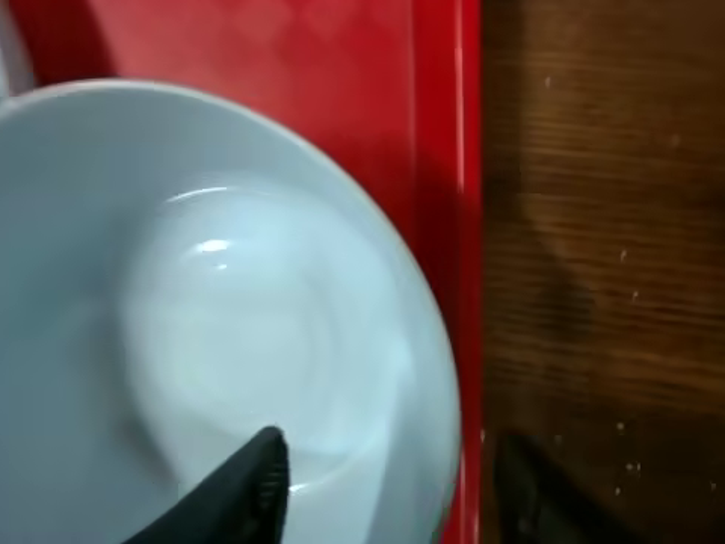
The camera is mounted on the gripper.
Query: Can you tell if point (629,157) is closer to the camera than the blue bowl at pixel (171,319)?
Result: yes
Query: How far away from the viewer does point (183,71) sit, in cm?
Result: Approximately 14 cm.
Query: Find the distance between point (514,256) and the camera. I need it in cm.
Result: It's about 13 cm away.
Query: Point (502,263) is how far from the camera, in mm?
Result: Looks like 129 mm.
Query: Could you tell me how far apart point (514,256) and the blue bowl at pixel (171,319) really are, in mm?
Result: Around 97 mm, point to point.
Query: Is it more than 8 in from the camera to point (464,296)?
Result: no
